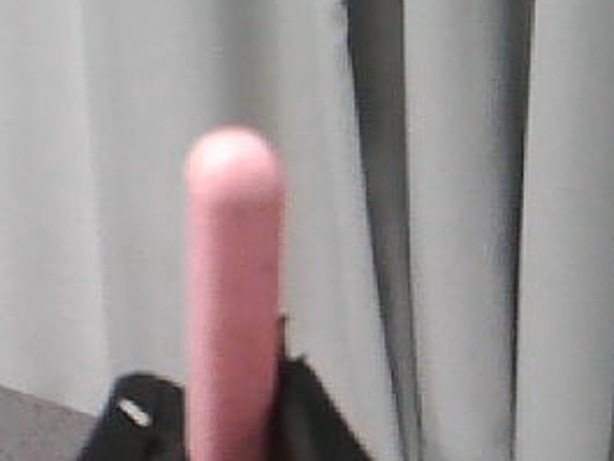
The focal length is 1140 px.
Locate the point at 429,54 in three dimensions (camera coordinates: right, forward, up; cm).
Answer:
(6.2, 58.0, 8.9)

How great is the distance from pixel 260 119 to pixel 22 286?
0.716ft

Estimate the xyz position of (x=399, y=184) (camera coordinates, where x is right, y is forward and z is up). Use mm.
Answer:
(49, 620, 25)

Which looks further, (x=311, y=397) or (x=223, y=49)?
(x=223, y=49)

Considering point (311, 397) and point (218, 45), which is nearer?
point (311, 397)

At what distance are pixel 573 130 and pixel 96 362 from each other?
13.74 inches

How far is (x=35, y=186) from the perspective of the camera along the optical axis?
72.5 cm

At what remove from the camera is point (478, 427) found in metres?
0.654

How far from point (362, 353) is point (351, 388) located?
0.038 metres

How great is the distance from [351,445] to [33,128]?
2.115ft

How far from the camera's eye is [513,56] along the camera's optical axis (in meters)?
0.584

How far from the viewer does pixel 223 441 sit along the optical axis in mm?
96

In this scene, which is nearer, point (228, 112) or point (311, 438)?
point (311, 438)

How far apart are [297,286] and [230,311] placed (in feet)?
1.939

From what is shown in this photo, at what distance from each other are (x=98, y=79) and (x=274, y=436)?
0.592 m

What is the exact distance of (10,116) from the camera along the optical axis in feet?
2.346

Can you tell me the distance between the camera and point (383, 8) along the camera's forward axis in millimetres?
588

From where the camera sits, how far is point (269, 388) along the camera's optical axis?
0.328 feet

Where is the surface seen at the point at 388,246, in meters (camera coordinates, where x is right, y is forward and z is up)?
(0.044, 0.635, -0.009)

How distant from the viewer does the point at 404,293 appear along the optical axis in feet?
2.108

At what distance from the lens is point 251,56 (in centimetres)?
63.8
